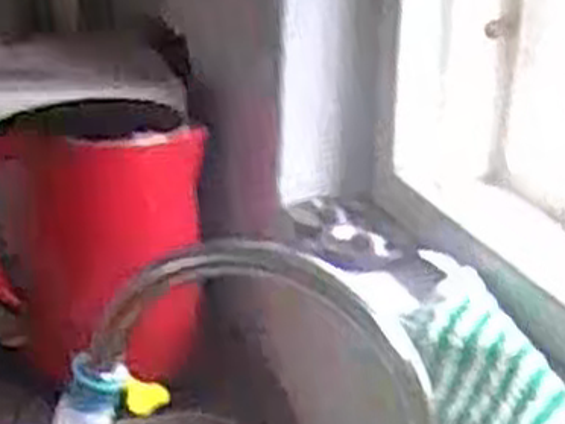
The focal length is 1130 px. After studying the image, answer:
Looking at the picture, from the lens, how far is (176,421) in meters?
1.047

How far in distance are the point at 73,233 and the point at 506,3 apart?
0.494m

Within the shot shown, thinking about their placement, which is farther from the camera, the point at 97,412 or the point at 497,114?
the point at 497,114

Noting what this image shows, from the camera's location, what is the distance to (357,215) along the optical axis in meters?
1.136

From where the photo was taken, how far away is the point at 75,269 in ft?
3.787

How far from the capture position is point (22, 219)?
1.134 m

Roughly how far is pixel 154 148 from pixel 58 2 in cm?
53.6

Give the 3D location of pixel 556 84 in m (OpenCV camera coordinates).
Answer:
(0.290, -0.136, 1.177)

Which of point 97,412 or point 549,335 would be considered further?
point 549,335

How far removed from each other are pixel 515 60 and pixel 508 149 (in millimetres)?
97

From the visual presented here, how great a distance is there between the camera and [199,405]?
3.436 feet

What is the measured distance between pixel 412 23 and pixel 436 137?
0.117 metres

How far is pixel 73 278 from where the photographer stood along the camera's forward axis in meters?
1.156

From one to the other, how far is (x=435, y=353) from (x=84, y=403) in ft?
0.805

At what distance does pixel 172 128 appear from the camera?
107.4cm

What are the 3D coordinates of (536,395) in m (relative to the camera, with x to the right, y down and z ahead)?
(0.163, 0.118, 0.709)

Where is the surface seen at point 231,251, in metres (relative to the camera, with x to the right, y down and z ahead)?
(-0.026, 0.021, 0.595)

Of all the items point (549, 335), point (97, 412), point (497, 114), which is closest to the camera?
point (97, 412)

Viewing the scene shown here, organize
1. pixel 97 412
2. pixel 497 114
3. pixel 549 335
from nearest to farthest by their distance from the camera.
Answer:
pixel 97 412 < pixel 549 335 < pixel 497 114

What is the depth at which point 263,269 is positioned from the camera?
0.606 metres

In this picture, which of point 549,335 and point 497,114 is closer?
point 549,335

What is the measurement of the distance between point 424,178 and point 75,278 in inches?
14.19

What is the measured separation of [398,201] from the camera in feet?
3.602
